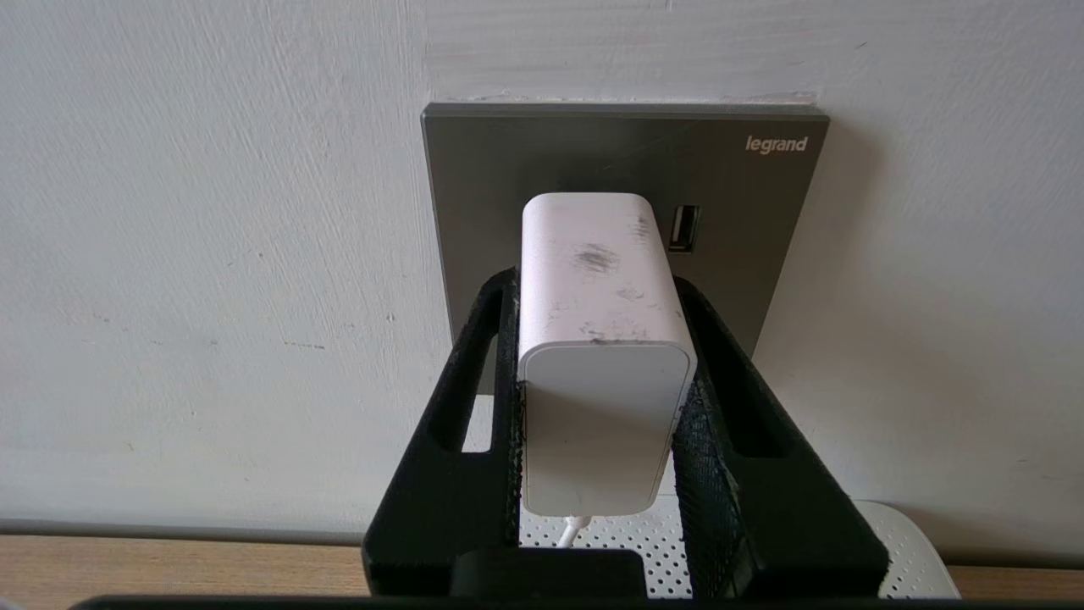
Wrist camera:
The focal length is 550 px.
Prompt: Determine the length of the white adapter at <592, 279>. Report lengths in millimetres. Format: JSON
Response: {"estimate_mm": 73}

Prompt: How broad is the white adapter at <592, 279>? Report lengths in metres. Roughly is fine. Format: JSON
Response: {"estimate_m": 0.03}

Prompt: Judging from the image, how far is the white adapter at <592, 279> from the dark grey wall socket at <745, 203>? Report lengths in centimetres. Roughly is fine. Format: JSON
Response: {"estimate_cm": 6}

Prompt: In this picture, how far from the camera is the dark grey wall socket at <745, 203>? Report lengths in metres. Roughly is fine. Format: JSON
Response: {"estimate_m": 0.14}

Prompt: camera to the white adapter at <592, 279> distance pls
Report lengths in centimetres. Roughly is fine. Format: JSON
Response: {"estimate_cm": 10}

